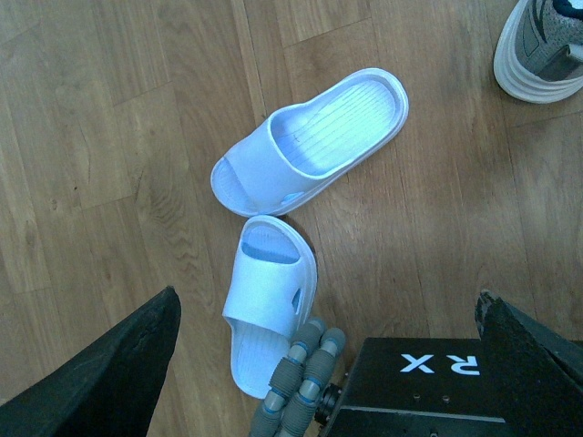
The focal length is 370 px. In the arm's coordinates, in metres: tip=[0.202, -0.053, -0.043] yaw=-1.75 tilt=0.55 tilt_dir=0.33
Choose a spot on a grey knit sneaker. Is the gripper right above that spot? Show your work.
Grey knit sneaker: pixel (539, 50)
Going straight down, the gripper lands at: (377, 230)
Gap right in the picture ≈ 0.121 m
Gap up in the picture ≈ 0.148 m
Picture right, in the arm's axes = (cos(yaw), sin(yaw)) = (cos(-1.75), sin(-1.75)) = (-0.178, -0.984)
Picture up, in the arm's axes = (-sin(yaw), cos(yaw)) = (0.984, -0.178)
Move = gap right × picture right + gap up × picture up = 0.121 × (-0.178, -0.984) + 0.148 × (0.984, -0.178) = (0.124, -0.145) m
Target = tip + move = (0.202, -0.053) + (0.124, -0.145) = (0.326, -0.198) m
Length of the move = √(0.124² + (-0.145)²) = 0.191 m
Lined up (within 0.02 m)? 0.191 ≥ 0.02, so no
